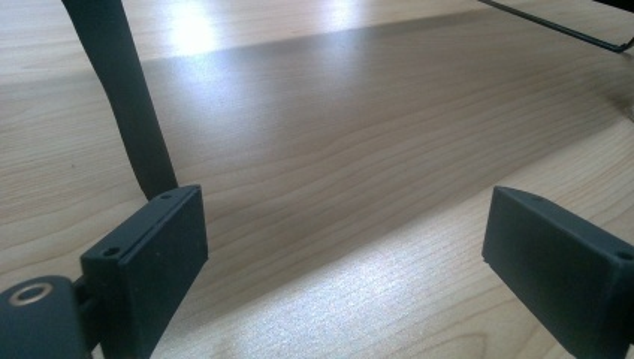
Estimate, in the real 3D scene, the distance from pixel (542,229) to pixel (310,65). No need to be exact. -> ~23 cm
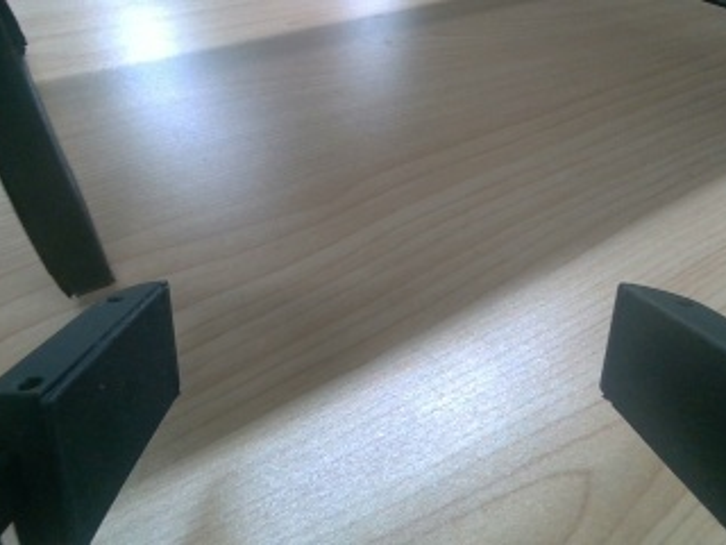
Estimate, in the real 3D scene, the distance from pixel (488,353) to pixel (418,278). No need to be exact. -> ~3 cm
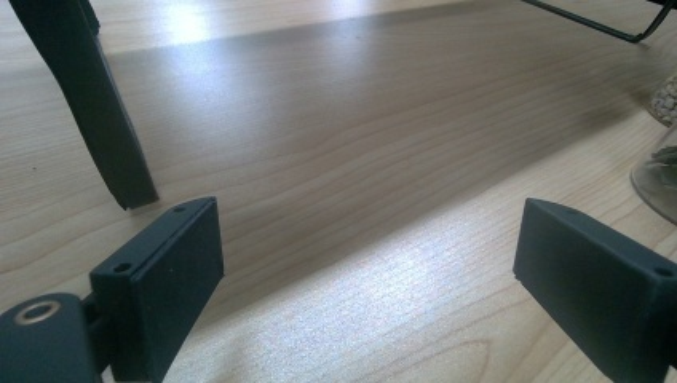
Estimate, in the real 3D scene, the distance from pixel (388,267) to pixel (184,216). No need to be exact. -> ~9 cm
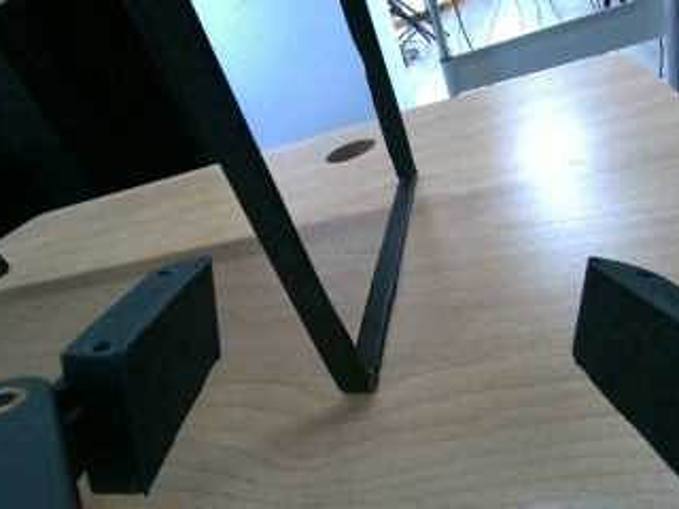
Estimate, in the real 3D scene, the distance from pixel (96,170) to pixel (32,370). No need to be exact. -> ~144 cm
